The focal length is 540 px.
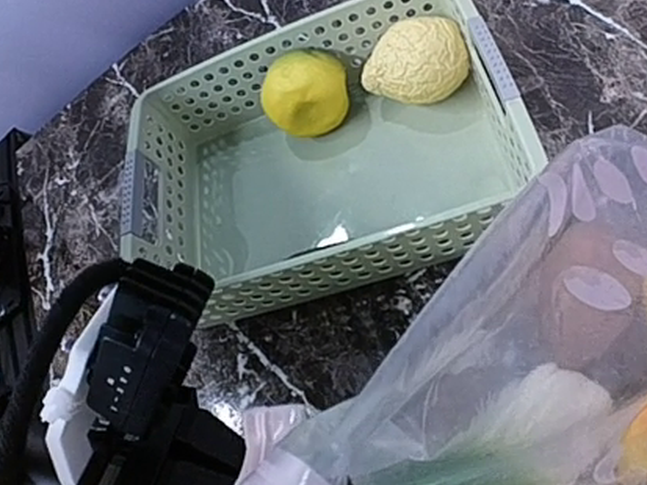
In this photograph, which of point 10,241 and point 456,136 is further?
point 10,241

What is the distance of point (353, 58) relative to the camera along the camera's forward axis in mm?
440

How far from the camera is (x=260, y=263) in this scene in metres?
0.426

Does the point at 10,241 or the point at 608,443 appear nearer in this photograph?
the point at 608,443

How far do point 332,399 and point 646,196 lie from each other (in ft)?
0.795

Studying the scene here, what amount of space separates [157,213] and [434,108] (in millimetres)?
240

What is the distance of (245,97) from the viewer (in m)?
0.465

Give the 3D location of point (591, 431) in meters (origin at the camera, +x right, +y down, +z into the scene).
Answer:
(0.113, 0.080, 0.199)

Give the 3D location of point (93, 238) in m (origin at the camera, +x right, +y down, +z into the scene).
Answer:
(-0.237, -0.003, 0.520)

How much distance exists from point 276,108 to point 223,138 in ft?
0.335

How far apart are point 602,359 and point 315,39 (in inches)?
12.99

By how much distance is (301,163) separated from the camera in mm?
450

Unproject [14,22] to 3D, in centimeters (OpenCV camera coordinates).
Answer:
(-39.9, -28.1, 57.3)

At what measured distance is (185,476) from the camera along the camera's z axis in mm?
176

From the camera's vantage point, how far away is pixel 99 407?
5.77 inches

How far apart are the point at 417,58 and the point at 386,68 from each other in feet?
0.087

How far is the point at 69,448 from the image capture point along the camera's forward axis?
160 mm

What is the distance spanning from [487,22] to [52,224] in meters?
0.505

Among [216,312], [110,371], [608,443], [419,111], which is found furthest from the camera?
[419,111]

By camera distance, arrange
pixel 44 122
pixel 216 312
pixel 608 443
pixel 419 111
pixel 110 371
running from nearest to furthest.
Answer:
pixel 110 371, pixel 608 443, pixel 216 312, pixel 419 111, pixel 44 122

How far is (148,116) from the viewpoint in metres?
0.445

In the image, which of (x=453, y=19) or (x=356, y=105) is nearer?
(x=453, y=19)

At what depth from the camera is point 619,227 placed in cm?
20.9
